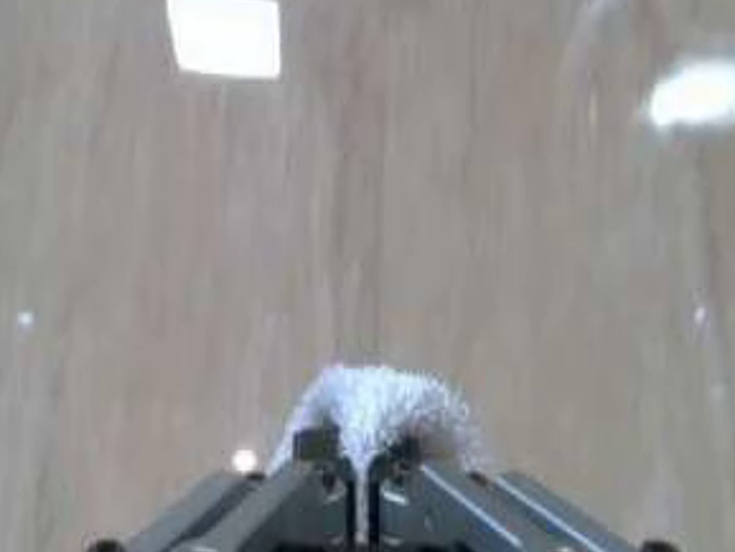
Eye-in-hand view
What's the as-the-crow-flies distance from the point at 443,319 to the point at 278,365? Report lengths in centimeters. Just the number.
8.3

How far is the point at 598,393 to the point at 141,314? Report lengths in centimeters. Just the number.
22.4

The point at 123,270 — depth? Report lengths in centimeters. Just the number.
39.9

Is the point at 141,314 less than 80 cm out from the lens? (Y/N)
Y.

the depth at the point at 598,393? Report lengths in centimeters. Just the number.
41.1

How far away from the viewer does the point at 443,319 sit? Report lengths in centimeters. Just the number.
41.2

